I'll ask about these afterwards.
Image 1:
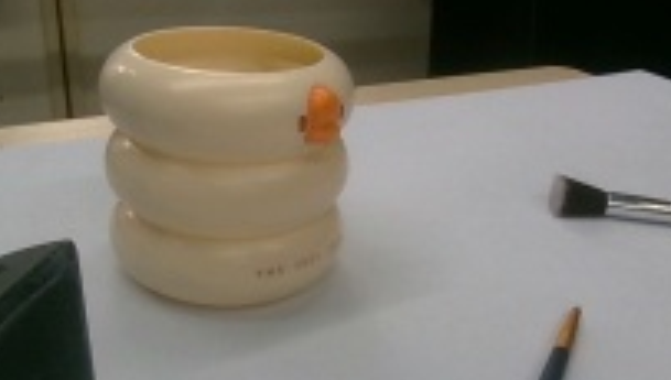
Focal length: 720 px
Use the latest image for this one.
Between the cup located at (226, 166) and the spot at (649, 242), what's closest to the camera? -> The cup located at (226, 166).
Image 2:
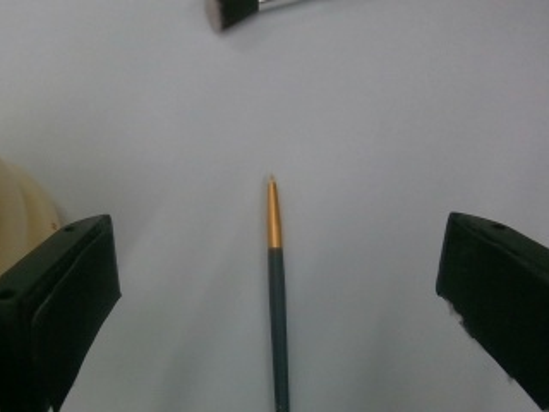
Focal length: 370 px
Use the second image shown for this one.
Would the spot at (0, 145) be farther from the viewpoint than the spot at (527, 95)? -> No.
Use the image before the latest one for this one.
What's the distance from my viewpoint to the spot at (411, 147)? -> 49.0 cm.
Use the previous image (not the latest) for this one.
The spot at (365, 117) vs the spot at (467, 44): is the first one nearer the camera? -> Yes.
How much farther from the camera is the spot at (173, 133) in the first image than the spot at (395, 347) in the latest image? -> 7.8 cm.
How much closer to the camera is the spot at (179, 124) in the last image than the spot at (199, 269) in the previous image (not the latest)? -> 8.1 cm.
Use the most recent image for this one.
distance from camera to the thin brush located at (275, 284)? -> 18.4 cm.
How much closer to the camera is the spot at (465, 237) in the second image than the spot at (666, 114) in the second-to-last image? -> 50.8 cm.
